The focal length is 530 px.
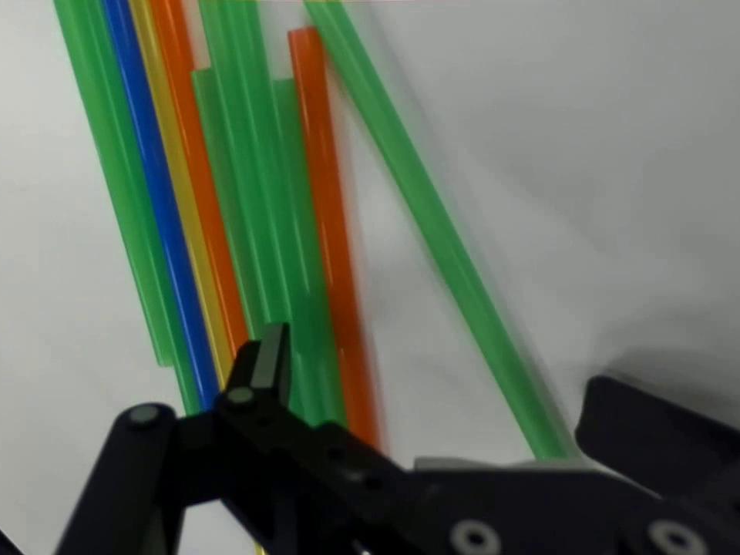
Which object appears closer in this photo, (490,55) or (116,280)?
(490,55)

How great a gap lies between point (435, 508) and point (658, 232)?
0.257 ft

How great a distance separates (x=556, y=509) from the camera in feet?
0.263

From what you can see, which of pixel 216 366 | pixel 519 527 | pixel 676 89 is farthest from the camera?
pixel 216 366

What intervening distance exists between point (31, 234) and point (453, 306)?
0.549 ft

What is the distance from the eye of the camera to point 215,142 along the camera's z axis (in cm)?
14.5

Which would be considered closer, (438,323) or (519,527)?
(519,527)

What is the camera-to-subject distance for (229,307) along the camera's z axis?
166 mm

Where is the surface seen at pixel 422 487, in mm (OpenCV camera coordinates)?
(8, 32, 82)

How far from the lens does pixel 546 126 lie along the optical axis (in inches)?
4.61

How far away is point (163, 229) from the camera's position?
0.537ft

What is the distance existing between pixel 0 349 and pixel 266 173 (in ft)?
0.618

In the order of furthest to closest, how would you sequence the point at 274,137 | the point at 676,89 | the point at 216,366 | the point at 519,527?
the point at 216,366, the point at 274,137, the point at 676,89, the point at 519,527

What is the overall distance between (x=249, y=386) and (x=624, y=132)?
3.80 inches

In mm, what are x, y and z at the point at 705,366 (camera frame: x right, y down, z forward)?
(74, 20, 124)

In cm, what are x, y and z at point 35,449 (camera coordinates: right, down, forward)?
(-17.6, 9.1, 26.4)

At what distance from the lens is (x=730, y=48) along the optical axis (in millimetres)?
101

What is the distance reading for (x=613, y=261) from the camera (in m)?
0.123

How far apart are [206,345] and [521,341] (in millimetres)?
104

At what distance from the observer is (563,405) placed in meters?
0.141

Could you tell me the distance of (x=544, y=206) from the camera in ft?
0.405
